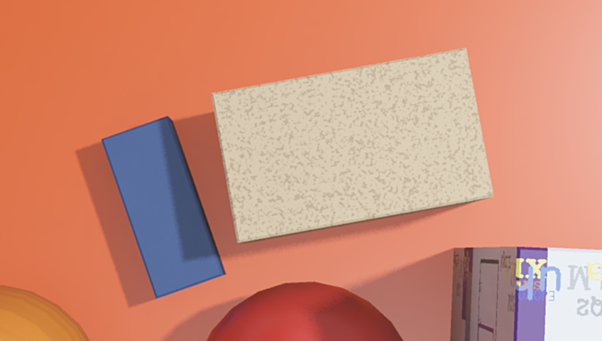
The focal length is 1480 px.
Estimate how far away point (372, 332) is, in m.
0.484
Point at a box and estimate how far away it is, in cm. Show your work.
Pixel: (352, 145)
Edges: (224, 169), (479, 123)
Size in pixels = √((479 - 224)² + (169 - 123)²) = 259 px
Actual size ≈ 8.5 cm
Distance from the camera = focal length · actual size / size in pixels = 1480 · 8.5 / 259 = 48.6 cm
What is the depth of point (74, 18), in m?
0.548
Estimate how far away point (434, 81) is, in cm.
48.7
